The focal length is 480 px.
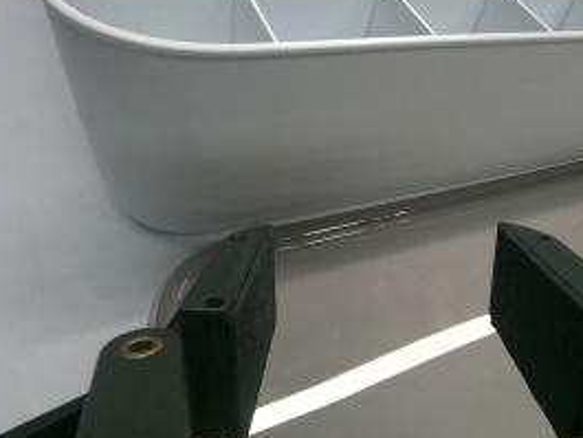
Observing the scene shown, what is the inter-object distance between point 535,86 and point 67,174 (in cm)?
16.8

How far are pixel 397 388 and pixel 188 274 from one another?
0.074 meters

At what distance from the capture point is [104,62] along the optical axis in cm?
11.0

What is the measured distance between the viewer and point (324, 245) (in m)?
0.173

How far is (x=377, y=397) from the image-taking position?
5.46 inches

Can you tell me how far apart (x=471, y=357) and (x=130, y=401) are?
126 millimetres

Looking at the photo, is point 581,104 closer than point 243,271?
No

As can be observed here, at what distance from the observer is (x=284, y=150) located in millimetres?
141

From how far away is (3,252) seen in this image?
0.509 ft

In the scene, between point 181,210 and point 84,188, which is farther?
point 84,188

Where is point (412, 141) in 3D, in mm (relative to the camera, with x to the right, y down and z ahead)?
(41, -26, 159)

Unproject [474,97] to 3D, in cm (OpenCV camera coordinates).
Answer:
(5.9, -3.9, 15.1)

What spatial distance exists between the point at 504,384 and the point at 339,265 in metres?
0.067

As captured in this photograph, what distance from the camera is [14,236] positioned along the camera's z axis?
0.159 metres

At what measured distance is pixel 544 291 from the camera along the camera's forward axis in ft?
0.252

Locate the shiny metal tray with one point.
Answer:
[485, 300]

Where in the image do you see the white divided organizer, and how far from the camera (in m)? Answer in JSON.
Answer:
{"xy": [397, 91], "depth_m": 0.136}

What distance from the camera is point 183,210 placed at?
152 millimetres

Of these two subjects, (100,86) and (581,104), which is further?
(581,104)
